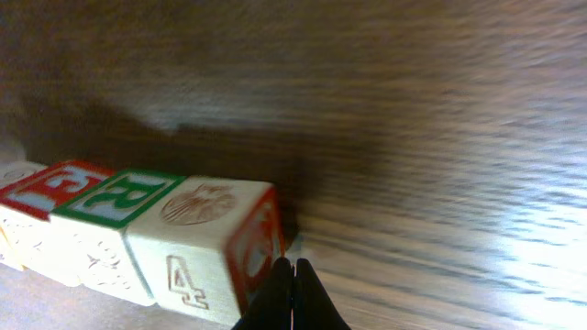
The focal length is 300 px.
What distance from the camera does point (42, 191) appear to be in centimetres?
10.1

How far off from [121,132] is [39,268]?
58mm

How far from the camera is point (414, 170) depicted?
7.3 cm

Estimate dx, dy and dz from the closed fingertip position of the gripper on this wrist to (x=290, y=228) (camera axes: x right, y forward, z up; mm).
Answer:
(0, 2, 14)

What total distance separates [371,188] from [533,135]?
3.6cm

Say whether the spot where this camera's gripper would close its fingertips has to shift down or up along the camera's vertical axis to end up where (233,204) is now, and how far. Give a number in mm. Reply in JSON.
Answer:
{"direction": "up", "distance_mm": 24}

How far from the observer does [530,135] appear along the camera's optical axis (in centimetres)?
6.1

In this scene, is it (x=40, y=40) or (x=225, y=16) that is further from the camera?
(x=40, y=40)

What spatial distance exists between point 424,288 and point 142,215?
0.085 m

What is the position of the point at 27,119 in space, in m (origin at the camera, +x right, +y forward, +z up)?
(-0.108, 0.120, 0.018)

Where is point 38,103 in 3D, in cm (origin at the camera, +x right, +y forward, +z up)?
(-9.7, 11.3, 2.3)

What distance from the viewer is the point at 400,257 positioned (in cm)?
8.6

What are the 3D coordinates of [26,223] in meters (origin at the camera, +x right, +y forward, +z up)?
(-0.085, 0.095, -0.019)

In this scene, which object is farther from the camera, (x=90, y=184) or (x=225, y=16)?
(x=90, y=184)

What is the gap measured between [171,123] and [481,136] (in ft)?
0.278

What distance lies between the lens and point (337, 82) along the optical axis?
0.070 metres

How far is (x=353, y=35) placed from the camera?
0.212 ft

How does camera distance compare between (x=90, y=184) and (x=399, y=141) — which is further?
(x=90, y=184)

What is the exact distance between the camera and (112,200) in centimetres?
9.1

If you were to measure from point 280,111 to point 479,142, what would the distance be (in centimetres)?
4.7

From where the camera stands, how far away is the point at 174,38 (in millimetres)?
80

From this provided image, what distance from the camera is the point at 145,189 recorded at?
94mm

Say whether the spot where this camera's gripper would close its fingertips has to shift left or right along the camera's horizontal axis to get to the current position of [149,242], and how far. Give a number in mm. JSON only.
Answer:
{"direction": "left", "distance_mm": 36}

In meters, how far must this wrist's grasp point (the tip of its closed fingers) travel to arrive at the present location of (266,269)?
0.011

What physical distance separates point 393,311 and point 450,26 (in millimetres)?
85
